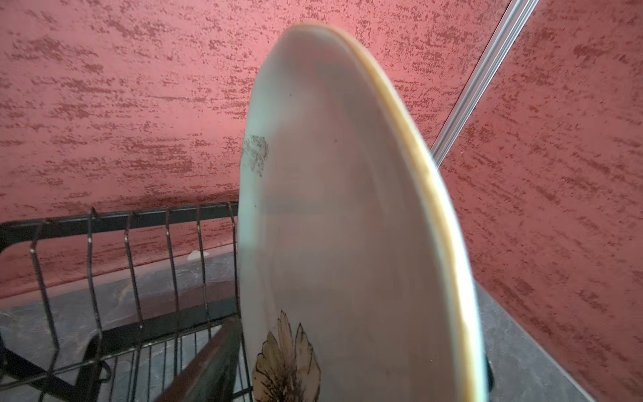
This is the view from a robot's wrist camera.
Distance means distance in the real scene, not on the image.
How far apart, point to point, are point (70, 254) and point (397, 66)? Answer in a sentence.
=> They're about 61 cm apart.
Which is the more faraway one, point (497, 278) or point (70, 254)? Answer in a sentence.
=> Point (497, 278) is the more distant one.
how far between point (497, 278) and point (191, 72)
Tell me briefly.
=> Just about 76 cm.
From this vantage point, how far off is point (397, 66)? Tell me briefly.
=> Depth: 41 cm.
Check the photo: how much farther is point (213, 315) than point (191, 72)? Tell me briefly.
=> by 5 cm
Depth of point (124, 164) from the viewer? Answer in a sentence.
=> The camera is 30 cm from point (124, 164).
